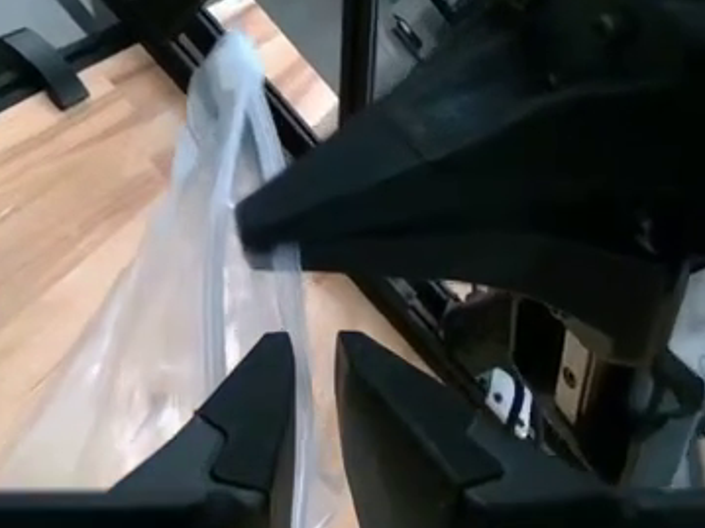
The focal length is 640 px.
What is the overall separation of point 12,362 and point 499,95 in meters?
0.263

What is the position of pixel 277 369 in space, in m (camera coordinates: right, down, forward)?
(-0.010, 0.014, 0.086)

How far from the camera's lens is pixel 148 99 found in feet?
1.436

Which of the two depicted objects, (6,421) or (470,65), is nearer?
(470,65)

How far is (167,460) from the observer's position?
0.061 meters

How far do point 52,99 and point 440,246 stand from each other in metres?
0.336

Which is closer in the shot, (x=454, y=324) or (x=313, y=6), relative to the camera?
(x=454, y=324)

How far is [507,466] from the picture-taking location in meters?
0.065

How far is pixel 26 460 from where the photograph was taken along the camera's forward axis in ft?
0.896

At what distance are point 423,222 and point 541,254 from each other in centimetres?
2.5

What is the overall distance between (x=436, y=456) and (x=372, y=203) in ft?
0.192

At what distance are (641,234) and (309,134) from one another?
423mm

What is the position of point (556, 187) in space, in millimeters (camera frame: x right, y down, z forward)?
(35, -14, 119)

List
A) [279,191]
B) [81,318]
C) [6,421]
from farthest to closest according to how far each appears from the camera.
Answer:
[81,318] → [6,421] → [279,191]

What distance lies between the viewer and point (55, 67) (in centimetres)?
37.5

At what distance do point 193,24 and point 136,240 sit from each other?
19.6 cm

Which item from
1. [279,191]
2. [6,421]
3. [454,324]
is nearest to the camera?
[279,191]

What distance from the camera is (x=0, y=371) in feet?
0.922

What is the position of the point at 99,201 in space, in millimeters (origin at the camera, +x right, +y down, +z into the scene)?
(-154, -38, 367)

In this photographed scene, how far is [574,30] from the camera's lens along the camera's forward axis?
0.121m

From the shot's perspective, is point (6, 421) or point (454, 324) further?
point (454, 324)

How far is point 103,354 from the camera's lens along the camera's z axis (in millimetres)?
326

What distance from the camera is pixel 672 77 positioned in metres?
0.107
